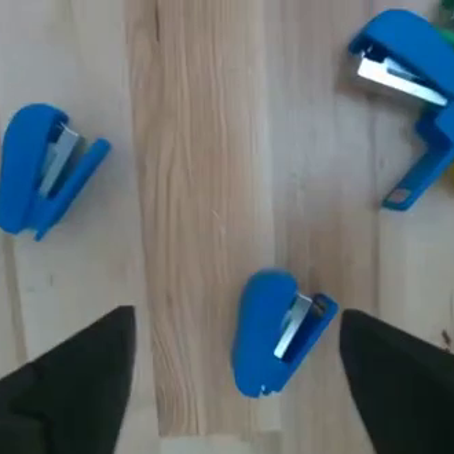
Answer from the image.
(1) Relative to the gripper's current aim, how far over and up or down is the blue staple remover? Reply in plain English.
Solution: Centering the claw on the blue staple remover means moving it 53 millimetres right and 55 millimetres up.
(2) Forward distance along the tool axis, fingertips to the small blue stapler? Reply in plain English.
Solution: The forward offset of the small blue stapler from the gripper's fingertips along the tool axis is 28 millimetres.
(3) Does the ray from the fingers go within 42 millimetres of the small blue stapler? Answer yes or no.
Solution: Yes
(4) Given the gripper's current pointing direction, how far ahead of the fingertips is the blue staple remover? Reply in plain English.
Solution: Along the tool axis, the blue staple remover sits beyond the tool tip by 41 millimetres.
